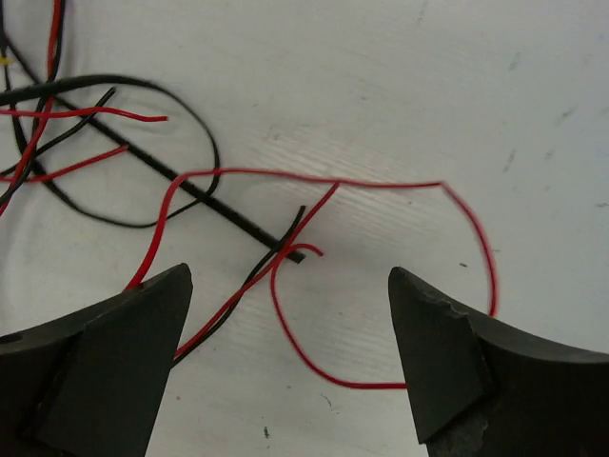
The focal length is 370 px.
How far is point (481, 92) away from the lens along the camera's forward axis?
0.737 ft

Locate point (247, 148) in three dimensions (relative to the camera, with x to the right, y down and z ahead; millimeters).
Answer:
(-35, -53, 230)

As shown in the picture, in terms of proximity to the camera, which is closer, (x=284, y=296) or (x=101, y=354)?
(x=101, y=354)

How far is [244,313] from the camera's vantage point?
9.38 inches

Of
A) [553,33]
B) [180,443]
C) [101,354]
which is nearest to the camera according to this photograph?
[101,354]

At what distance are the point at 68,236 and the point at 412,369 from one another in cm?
22.4

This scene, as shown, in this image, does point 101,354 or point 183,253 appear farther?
point 183,253

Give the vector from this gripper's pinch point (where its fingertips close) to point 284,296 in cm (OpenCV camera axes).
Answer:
(-0.7, 2.3, 8.7)

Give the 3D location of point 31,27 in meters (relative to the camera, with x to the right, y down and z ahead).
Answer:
(-0.168, -0.127, 0.227)

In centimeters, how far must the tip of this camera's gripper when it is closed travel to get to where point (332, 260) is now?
8.8

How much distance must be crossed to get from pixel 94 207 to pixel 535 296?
0.285 meters

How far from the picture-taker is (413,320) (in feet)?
0.394

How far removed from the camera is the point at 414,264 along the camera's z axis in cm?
23.4

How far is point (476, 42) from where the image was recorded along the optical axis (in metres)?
0.222

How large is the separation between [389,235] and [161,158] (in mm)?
150

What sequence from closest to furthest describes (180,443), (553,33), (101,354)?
1. (101,354)
2. (553,33)
3. (180,443)

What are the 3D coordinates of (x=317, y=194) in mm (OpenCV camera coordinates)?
(8, -24, 231)

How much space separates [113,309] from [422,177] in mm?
190

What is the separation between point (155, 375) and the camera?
0.115 meters

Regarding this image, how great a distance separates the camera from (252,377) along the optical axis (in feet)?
0.792

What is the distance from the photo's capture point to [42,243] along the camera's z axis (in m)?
0.237

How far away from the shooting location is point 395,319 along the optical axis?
0.465ft

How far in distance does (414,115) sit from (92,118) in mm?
199

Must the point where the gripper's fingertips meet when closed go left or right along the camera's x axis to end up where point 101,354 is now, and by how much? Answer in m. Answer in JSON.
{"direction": "left", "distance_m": 0.039}

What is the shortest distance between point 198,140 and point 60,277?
127 mm

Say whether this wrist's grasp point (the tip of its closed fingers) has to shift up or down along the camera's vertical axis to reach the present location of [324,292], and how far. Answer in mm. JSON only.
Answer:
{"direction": "down", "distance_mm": 20}

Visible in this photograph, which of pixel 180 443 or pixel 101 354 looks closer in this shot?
pixel 101 354
